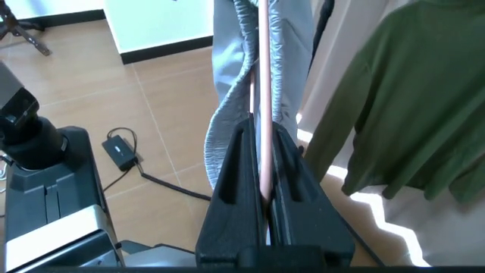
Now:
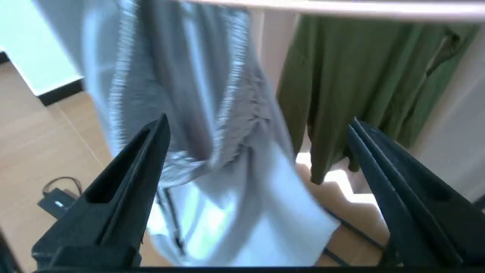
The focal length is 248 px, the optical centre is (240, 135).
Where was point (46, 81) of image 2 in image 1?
[132, 42]
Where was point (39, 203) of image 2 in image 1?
[102, 144]
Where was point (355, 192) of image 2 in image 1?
[387, 220]
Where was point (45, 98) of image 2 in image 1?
[126, 57]
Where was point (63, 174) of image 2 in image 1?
[125, 125]
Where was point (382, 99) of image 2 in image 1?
[441, 134]
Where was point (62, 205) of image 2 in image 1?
[119, 151]
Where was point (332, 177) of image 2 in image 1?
[366, 199]
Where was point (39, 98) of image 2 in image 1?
[120, 55]
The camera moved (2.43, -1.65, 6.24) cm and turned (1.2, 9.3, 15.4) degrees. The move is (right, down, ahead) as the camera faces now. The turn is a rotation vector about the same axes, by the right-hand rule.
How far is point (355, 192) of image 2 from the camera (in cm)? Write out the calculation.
Same point in image 1: (387, 220)
Lens distortion: small
Without the rotation = (387, 220) rotated by (-1.2, -9.3, -15.4) degrees = (354, 185)
Parallax in y = 185 - 192 = -7 px, too small to triangulate
Depth ~ 105.7 cm
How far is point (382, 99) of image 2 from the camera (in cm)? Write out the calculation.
Same point in image 1: (441, 134)
Lens distortion: small
Without the rotation = (441, 134) rotated by (-1.2, -9.3, -15.4) degrees = (376, 96)
Parallax in x = 376 - 382 = -6 px, too small to triangulate
Depth ~ 56.6 cm
